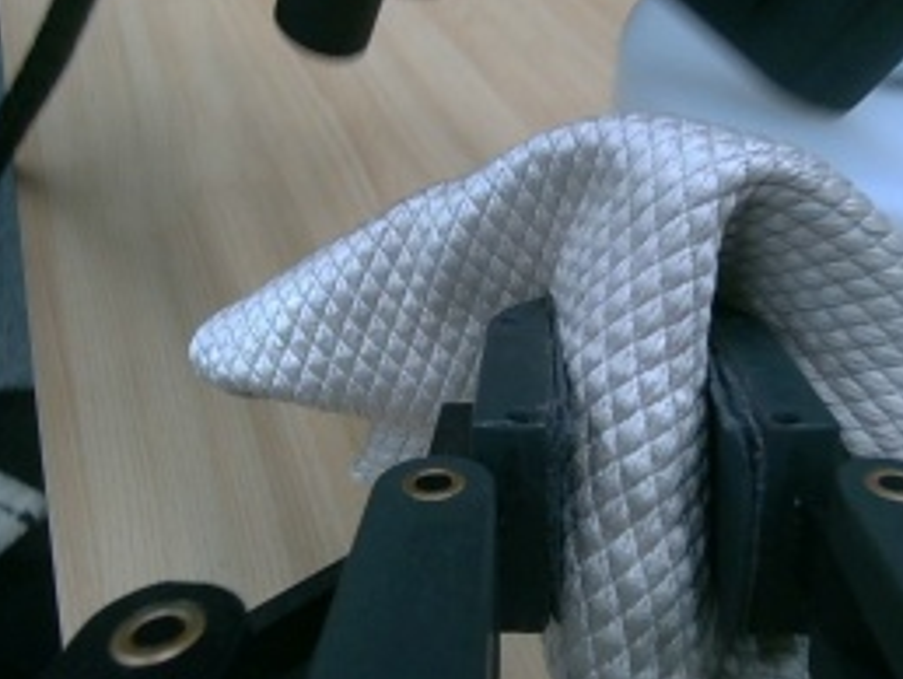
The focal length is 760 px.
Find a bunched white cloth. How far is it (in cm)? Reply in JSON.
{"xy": [656, 278], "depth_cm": 8.3}
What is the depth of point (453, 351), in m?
0.103
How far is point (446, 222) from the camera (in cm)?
9.5
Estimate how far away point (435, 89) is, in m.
0.326
